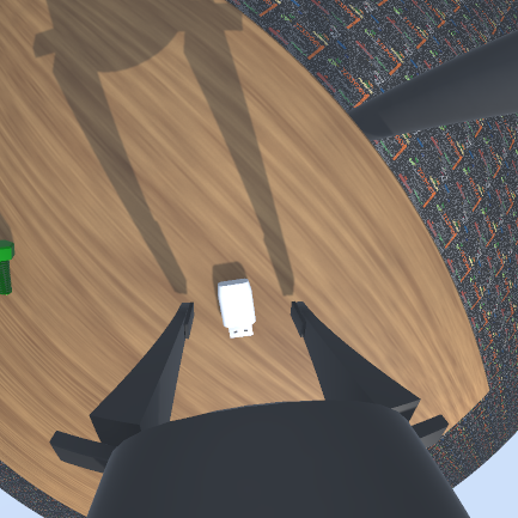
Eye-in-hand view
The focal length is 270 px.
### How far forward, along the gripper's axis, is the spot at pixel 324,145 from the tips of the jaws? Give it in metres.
0.006

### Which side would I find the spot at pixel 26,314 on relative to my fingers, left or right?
left

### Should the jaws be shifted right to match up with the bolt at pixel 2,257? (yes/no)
no

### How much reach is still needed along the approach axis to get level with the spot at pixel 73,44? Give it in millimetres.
7

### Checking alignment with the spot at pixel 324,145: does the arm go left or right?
right

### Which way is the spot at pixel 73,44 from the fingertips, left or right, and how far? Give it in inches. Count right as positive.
-4.3

